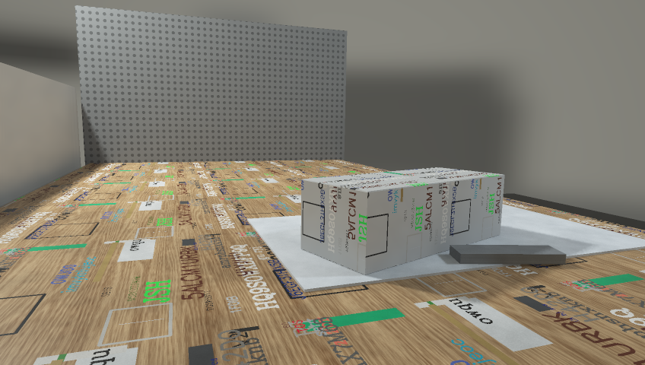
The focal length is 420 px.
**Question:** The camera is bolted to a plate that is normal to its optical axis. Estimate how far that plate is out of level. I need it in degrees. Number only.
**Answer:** 82

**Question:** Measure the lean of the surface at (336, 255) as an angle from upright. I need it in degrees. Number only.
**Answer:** 0

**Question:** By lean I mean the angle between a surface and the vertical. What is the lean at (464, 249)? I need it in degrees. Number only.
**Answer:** 90

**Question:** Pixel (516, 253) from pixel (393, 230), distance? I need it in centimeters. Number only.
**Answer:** 12.2

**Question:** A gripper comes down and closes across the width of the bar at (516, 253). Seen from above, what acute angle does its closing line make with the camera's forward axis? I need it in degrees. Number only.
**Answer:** 2

